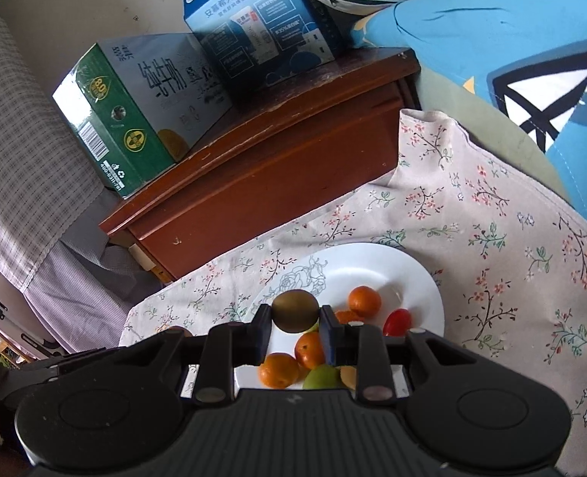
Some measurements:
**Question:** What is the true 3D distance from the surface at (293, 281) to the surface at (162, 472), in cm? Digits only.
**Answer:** 28.7

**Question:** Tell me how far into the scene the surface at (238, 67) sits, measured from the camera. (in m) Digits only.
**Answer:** 0.485

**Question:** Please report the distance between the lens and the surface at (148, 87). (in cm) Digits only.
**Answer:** 29.8

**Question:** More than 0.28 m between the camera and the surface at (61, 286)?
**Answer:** yes

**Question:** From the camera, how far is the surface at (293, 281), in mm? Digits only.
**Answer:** 318

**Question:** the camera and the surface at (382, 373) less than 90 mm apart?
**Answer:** yes

